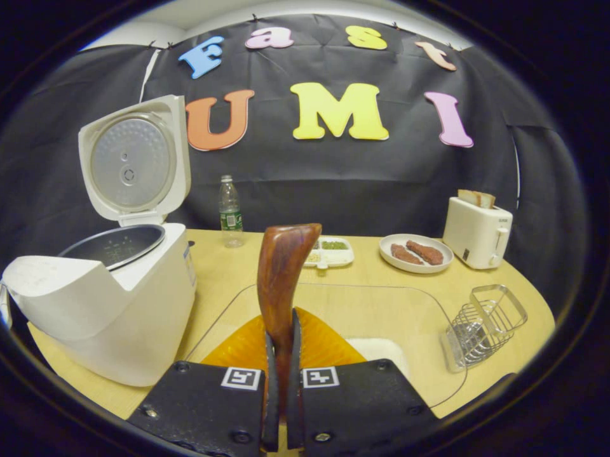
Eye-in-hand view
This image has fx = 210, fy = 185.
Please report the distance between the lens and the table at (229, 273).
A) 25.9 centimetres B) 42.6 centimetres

B

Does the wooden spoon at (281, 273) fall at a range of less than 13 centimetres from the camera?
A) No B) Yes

B

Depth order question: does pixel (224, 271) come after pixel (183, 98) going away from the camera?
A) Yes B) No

A

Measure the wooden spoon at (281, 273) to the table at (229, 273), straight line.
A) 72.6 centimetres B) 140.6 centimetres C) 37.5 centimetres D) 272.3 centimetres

C

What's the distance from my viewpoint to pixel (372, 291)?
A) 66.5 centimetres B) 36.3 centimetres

B

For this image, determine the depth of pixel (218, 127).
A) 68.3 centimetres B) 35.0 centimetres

A

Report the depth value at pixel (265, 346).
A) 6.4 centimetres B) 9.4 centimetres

B

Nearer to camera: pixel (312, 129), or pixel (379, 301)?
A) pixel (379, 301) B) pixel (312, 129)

A

